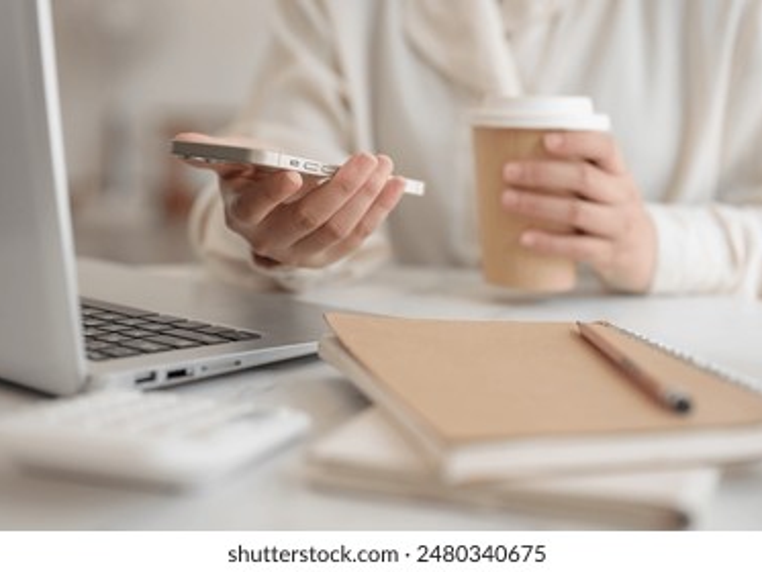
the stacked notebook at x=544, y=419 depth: 584 mm
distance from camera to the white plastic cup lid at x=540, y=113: 903 mm
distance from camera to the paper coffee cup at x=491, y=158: 939 mm
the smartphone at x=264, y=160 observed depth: 752 mm
